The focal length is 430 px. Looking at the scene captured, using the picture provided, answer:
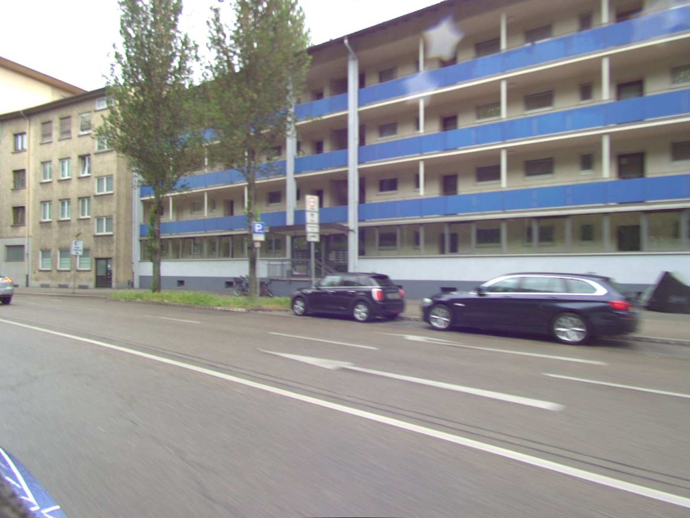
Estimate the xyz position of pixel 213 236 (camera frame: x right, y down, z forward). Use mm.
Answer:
(-7717, -1301, 25518)

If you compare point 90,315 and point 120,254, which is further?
point 120,254

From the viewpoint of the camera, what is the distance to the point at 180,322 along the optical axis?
40.6 feet

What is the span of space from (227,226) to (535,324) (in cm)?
1952

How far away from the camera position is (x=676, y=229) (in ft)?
48.0

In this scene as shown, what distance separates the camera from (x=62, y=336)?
9.44 metres

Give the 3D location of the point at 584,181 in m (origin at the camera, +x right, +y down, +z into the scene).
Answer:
(9.04, -2.85, 15.96)

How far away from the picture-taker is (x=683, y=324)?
10.8 metres

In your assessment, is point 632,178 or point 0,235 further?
point 0,235

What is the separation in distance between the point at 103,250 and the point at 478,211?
24770 mm

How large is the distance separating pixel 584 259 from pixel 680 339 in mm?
6218

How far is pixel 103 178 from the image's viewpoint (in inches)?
1156

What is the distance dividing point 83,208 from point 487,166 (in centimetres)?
2741

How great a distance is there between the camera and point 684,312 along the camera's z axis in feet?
41.1

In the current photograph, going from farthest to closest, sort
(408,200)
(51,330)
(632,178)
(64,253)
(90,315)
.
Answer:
1. (64,253)
2. (408,200)
3. (632,178)
4. (90,315)
5. (51,330)

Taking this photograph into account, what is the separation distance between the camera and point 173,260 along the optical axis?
29.7 metres

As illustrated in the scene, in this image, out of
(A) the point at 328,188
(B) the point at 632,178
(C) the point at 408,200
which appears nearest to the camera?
(B) the point at 632,178

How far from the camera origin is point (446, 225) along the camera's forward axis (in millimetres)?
17622

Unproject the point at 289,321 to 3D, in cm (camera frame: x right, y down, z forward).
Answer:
(-163, 180, 1271)

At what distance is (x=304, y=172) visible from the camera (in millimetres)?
21825

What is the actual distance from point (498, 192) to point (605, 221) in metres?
3.95

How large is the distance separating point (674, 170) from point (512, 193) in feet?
17.2
